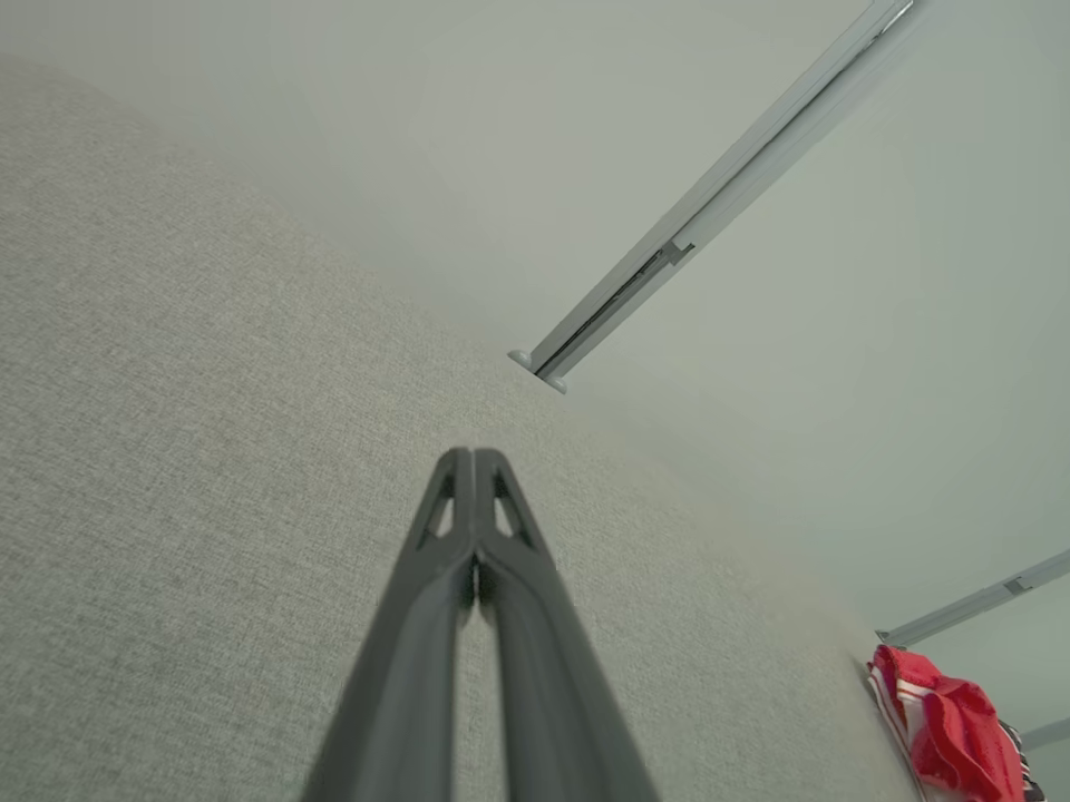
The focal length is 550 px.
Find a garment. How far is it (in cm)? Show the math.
Position in the image: (949, 724)
Edges: (900, 748), (992, 704)
Apparent size = √((992 - 900)² + (748 - 704)²) = 102 px
Physical size ≈ 8.9 cm
Depth = focal length · physical size / apparent size = 550 · 8.9 / 102 = 48.0 cm
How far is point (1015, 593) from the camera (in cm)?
104.0
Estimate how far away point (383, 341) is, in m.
0.357
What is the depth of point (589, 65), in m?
0.604
